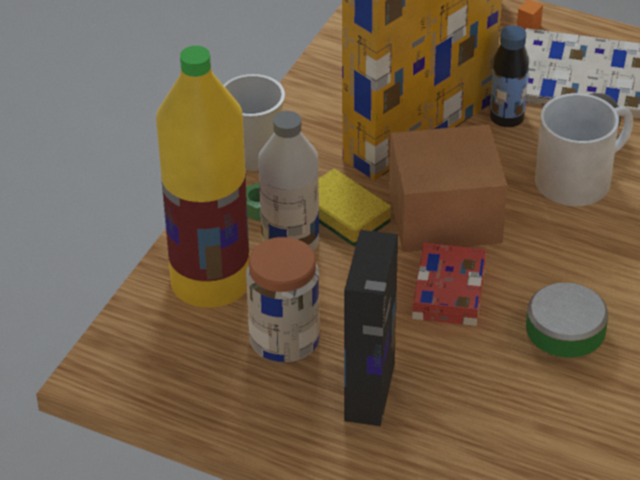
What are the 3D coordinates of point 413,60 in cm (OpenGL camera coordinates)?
(10.5, 20.2, -210.5)

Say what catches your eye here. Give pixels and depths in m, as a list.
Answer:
- mug (578,161): 2.094 m
- bottle (510,78): 2.191 m

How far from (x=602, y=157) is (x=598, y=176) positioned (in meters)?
0.027

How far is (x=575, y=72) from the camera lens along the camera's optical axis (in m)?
2.298

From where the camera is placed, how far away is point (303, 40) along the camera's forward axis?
138.90 inches

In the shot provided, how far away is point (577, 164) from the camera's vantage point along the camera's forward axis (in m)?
2.098

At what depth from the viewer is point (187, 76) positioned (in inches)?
72.77

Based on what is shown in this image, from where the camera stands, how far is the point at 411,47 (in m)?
2.088

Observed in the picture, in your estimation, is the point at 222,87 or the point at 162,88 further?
the point at 162,88

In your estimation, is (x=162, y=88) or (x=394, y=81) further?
(x=162, y=88)

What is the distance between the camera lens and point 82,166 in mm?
3273

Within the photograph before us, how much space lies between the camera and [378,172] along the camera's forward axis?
2.171m

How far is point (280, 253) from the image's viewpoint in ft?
6.284

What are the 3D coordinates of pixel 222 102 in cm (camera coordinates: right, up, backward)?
(-9.7, 13.7, -187.0)

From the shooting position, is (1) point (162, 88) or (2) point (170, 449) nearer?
(2) point (170, 449)

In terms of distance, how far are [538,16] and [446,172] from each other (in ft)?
1.325

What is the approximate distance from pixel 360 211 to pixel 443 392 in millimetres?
263

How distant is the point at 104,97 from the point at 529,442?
1.703m
